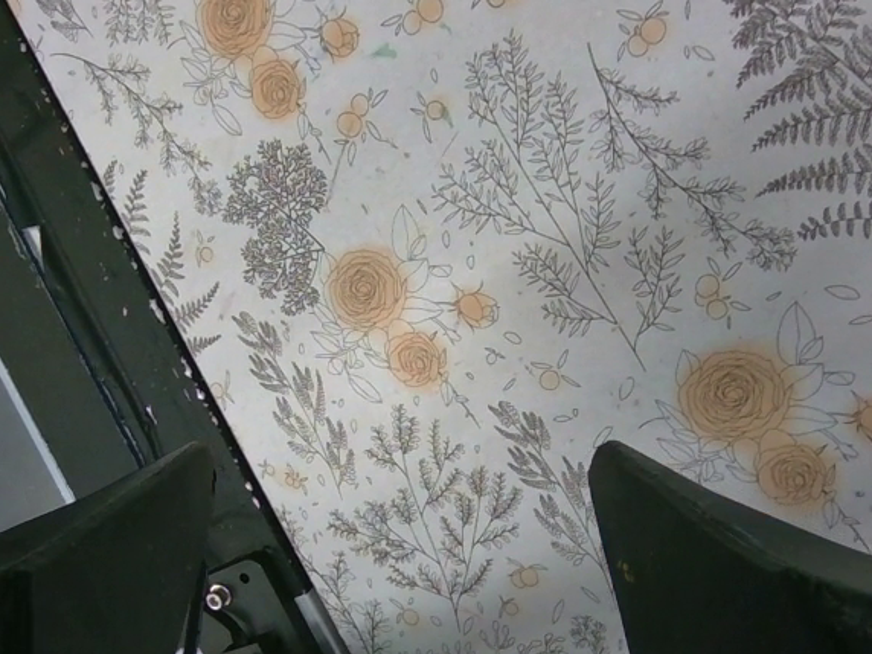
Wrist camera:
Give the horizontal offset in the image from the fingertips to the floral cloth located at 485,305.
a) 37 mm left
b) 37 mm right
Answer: b) 37 mm right
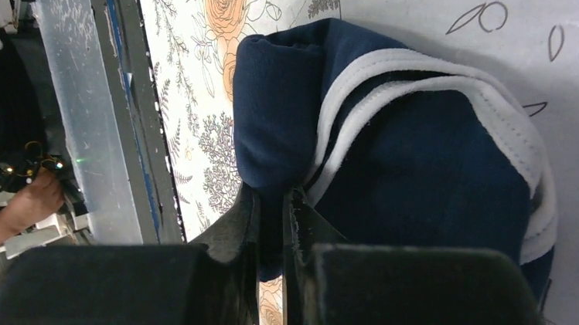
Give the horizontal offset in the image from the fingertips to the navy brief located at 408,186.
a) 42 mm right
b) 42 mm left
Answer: a) 42 mm right
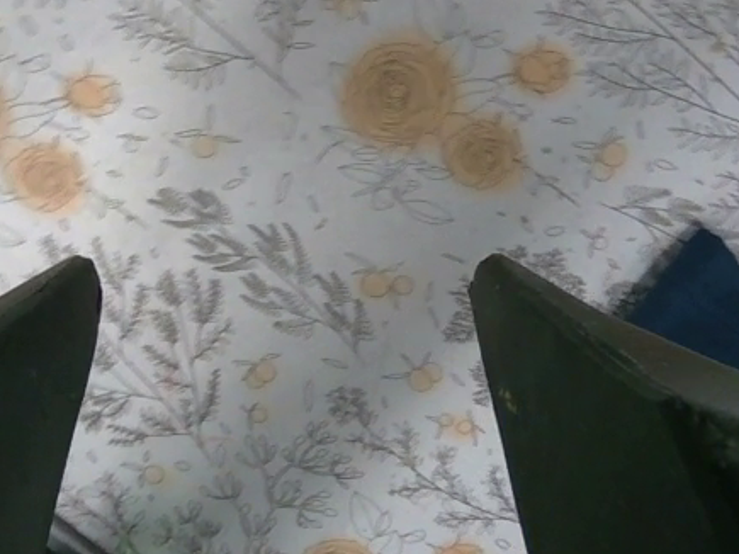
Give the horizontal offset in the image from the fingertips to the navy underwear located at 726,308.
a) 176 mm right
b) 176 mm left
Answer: a) 176 mm right
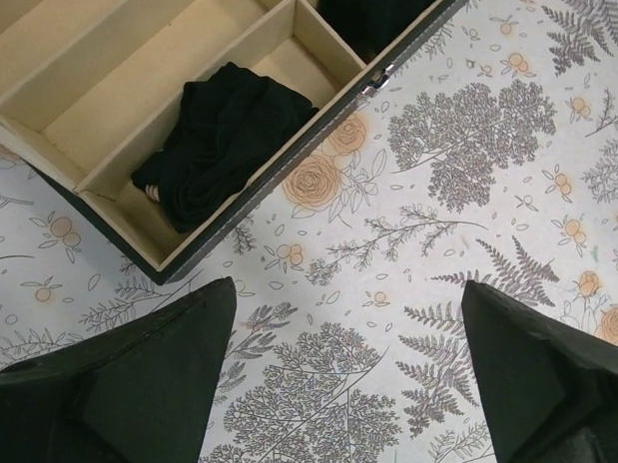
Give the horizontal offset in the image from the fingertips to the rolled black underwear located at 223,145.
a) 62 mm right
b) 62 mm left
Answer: b) 62 mm left
